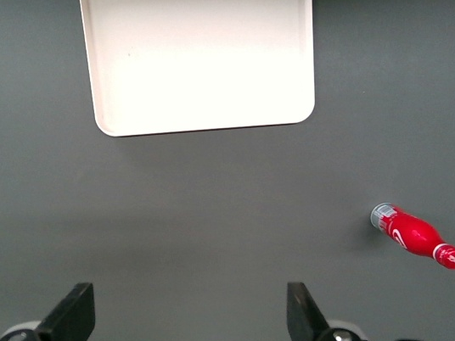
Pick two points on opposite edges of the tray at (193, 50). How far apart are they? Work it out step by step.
True size: about 37.5 cm
Edge pixels: (87, 54), (312, 48)
Size in the image = sqrt((312 - 87)^2 + (54 - 48)^2) = 225 px
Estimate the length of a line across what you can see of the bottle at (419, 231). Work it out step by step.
True size: about 5.1 cm
Edge pixels: (410, 251), (425, 221)
Size in the image = sqrt((425 - 410)^2 + (251 - 221)^2) = 34 px
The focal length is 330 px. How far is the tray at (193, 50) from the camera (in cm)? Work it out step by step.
Distance from the camera = focal length * true size / size in the image = 330 * 37.5 / 225 = 55.0 cm
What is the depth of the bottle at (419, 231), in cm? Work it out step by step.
Distance from the camera = focal length * true size / size in the image = 330 * 5.1 / 34 = 49.5 cm
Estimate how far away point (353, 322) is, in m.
0.630
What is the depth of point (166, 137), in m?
0.571
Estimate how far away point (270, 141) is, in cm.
56.9
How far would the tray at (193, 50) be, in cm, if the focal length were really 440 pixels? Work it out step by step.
Distance from the camera = focal length * true size / size in the image = 440 * 37.5 / 225 = 73.3 cm
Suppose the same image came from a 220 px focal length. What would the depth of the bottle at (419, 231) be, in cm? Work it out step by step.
Distance from the camera = focal length * true size / size in the image = 220 * 5.1 / 34 = 33.0 cm
